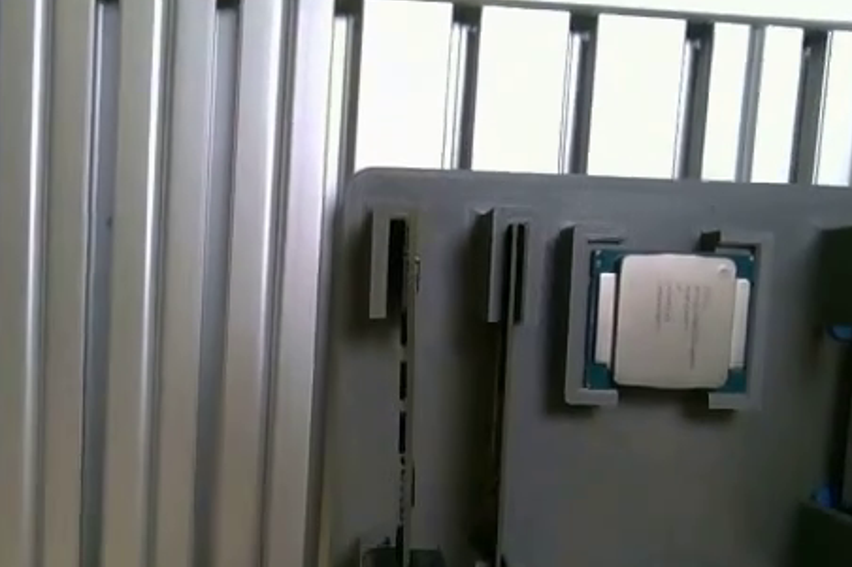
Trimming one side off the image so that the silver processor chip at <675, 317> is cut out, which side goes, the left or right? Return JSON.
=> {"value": "right"}
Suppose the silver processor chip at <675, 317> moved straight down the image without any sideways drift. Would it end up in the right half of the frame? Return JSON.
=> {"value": "yes"}
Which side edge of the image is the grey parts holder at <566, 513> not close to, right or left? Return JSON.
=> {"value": "left"}
